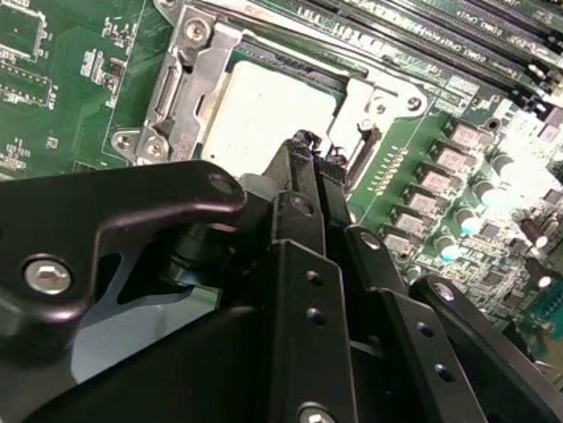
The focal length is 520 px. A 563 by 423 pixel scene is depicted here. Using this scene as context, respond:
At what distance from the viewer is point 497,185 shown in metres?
0.208

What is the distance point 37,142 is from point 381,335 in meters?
0.158

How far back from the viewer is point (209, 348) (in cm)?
7.9

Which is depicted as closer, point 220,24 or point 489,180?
point 220,24

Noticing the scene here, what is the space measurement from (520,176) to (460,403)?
0.151 metres

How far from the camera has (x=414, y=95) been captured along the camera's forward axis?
189 mm

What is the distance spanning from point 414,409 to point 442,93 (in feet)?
0.451

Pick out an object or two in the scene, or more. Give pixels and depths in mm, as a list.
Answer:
- chip [264,109]: 184 mm

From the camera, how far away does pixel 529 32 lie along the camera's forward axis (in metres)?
0.176

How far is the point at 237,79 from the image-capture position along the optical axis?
0.584ft

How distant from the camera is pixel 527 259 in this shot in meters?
0.230

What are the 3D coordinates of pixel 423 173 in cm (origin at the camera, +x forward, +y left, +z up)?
(20.3, -5.5, 1.5)

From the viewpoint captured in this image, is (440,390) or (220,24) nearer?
(440,390)

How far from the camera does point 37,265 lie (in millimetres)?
70

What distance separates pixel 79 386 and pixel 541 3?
0.177 metres

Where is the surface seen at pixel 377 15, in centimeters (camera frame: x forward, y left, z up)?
(17.3, -3.2, 6.5)

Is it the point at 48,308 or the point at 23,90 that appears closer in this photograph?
the point at 48,308

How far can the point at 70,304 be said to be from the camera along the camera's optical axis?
6.8 centimetres
